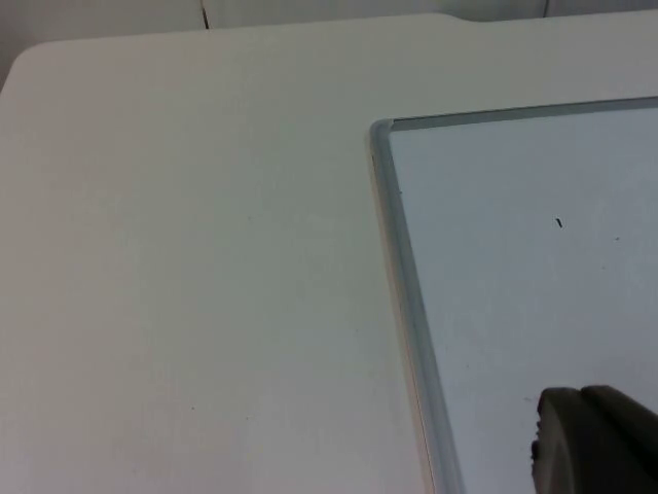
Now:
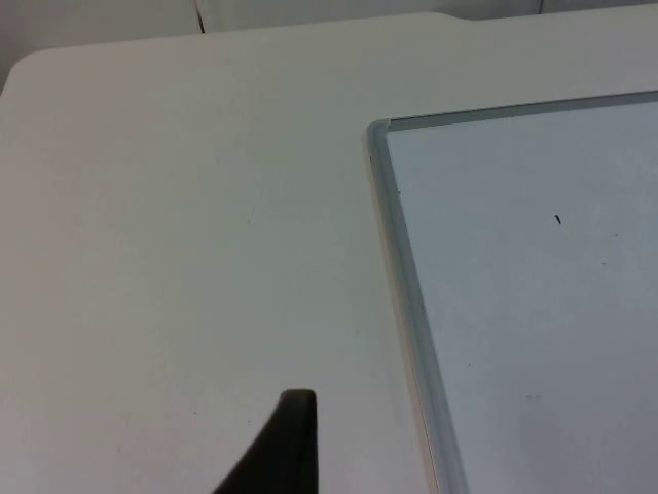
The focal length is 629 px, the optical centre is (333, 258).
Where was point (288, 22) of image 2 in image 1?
[292, 20]
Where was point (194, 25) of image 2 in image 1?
[198, 21]
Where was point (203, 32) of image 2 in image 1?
[206, 28]
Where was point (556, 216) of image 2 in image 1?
[558, 220]
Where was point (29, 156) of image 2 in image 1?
[31, 149]
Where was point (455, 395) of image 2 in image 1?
[454, 396]
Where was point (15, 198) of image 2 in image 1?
[16, 190]
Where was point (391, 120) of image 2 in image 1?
[394, 121]
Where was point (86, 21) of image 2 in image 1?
[90, 15]
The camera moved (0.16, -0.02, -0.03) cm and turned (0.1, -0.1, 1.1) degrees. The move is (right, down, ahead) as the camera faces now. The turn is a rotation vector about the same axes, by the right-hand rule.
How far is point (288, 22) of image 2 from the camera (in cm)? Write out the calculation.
In image 1: (292, 20)
Lens distortion: small
With the camera's turn undone = (292, 20) rotated by (-0.1, 0.1, -1.1) degrees = (289, 22)
Disparity in x = 289 - 288 = 1 px, too small to triangulate
Estimated depth ≈ 74.0 cm
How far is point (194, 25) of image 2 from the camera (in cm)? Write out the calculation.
In image 1: (198, 21)
Lens distortion: small
With the camera's turn undone = (198, 21) rotated by (-0.1, 0.1, -1.1) degrees = (195, 25)
Disparity in x = 195 - 194 = 1 px, too small to triangulate
Estimated depth ≈ 72.5 cm
